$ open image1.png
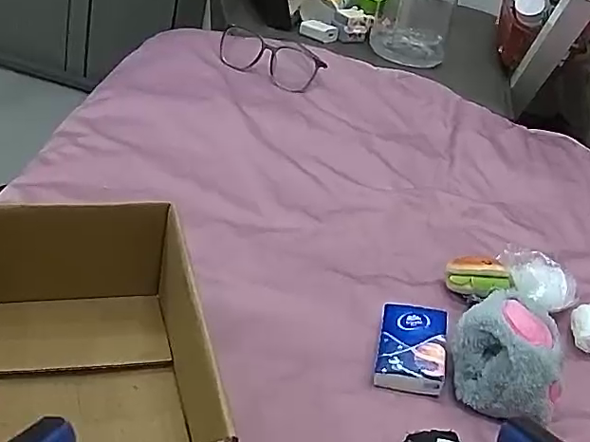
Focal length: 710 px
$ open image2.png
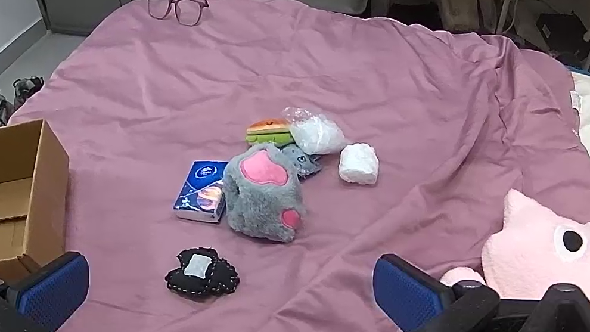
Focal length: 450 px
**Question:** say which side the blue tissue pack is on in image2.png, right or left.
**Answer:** Left

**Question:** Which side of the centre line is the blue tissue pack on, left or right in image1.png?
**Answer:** Right

